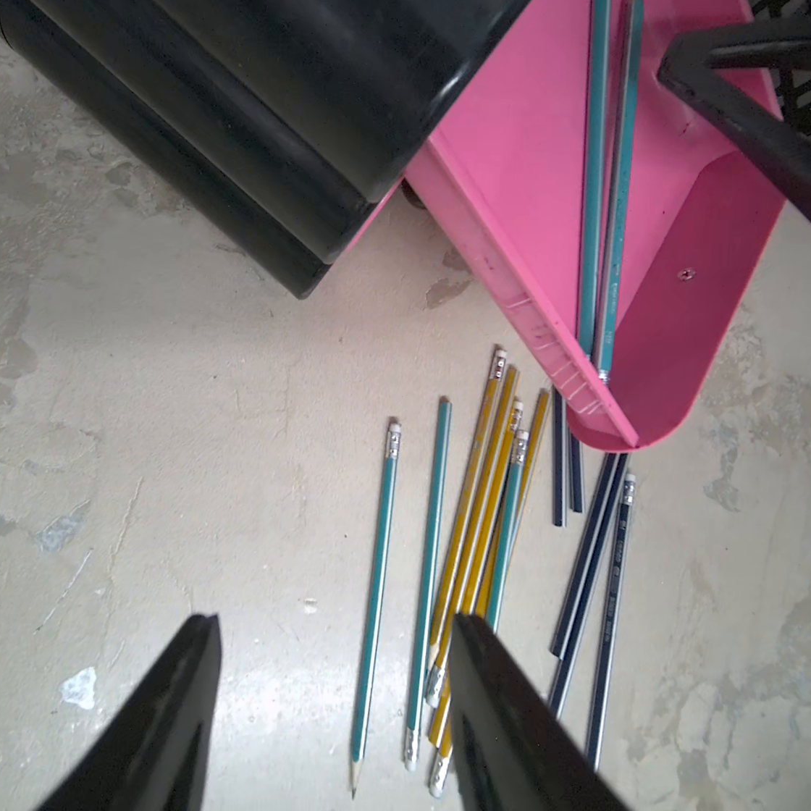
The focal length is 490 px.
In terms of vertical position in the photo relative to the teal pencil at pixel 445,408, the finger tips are further down.
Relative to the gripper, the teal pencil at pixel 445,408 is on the right.
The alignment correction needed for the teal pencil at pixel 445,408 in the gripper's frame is 6.1 cm to the right and 6.5 cm down.
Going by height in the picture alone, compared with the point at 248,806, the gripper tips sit higher.
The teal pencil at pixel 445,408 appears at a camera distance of 29.2 cm.
